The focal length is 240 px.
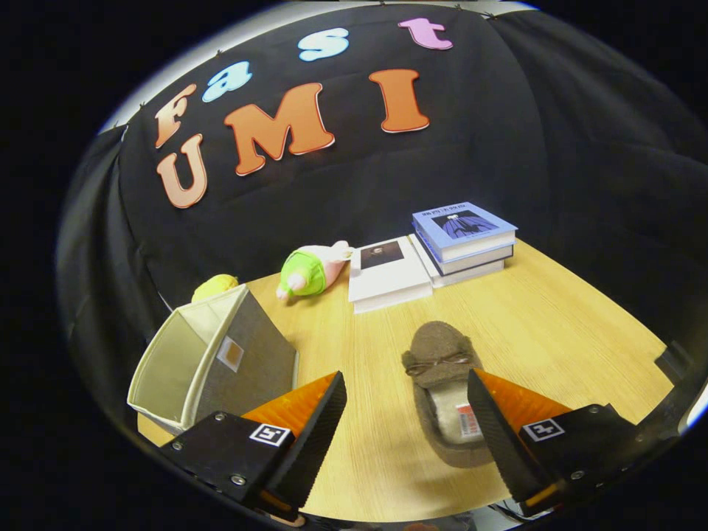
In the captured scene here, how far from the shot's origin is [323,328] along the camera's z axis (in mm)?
453

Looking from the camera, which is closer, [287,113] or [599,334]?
[599,334]

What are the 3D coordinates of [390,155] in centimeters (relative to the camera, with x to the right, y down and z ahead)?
(10.1, -41.4, 71.0)

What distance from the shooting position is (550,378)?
191 mm

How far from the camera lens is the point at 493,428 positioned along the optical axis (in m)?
0.069

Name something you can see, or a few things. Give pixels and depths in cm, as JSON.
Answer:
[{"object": "wooden table", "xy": [561, 332], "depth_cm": 24.3}, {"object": "white book", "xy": [388, 276], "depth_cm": 49.5}, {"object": "grey fabric box", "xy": [214, 361], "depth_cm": 20.3}]

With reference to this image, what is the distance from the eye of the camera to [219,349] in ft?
0.721

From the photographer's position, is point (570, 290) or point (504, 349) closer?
point (504, 349)

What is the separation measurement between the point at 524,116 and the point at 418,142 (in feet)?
1.494

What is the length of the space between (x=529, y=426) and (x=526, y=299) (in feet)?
1.206

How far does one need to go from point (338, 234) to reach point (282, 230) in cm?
20.8

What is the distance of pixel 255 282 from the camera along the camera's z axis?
0.808m

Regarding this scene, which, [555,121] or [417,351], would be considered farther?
[555,121]

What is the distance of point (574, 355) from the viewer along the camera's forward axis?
0.652 ft

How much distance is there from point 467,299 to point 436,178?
54.6 cm

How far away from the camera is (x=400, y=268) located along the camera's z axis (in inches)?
20.12

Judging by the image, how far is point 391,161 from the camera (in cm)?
72.0

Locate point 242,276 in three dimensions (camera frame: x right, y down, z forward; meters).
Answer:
(-0.466, 0.044, 0.927)
